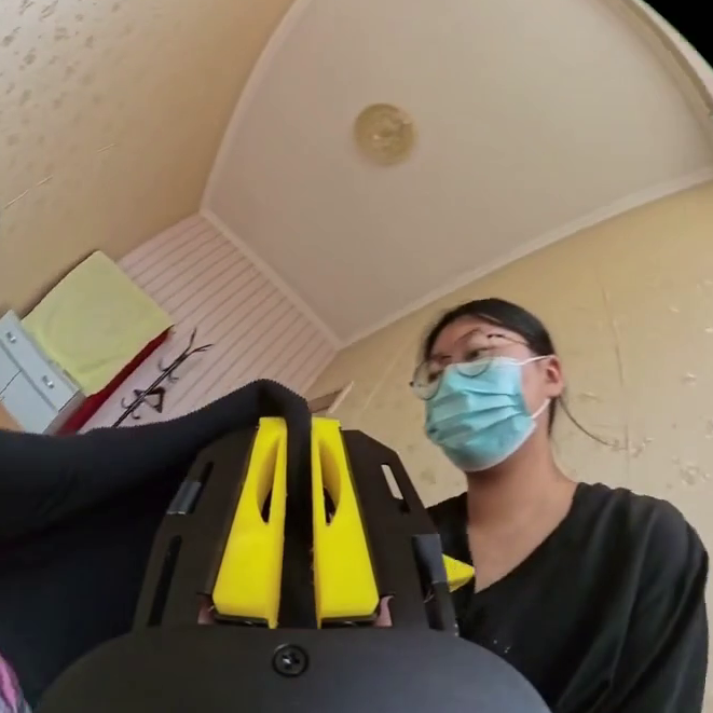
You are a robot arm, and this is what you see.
Estimate the distance between the camera and the point at (224, 295). -> It's roughly 2.98 m from the lens.
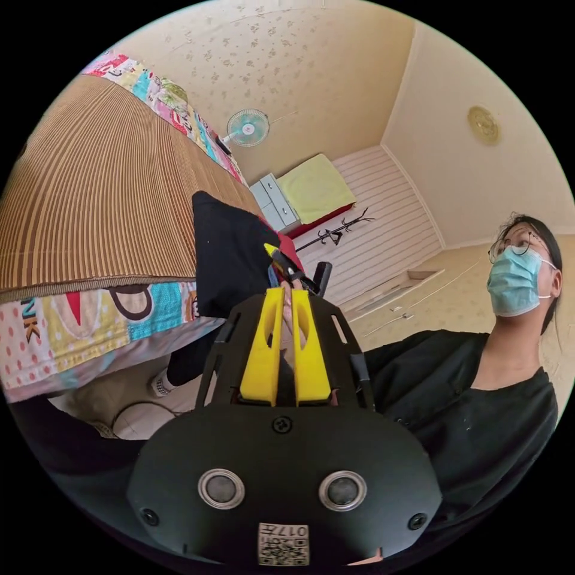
Estimate the distance between the camera and the point at (378, 315). -> It's roughly 1.65 m from the lens.
